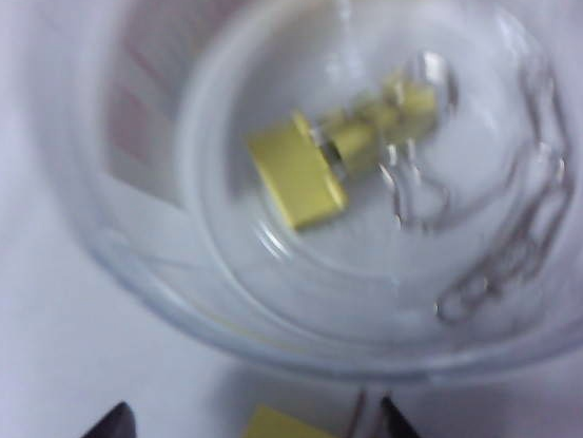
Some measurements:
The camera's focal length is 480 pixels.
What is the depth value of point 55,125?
5.6 inches

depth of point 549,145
4.6 inches

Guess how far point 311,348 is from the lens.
4.6 inches

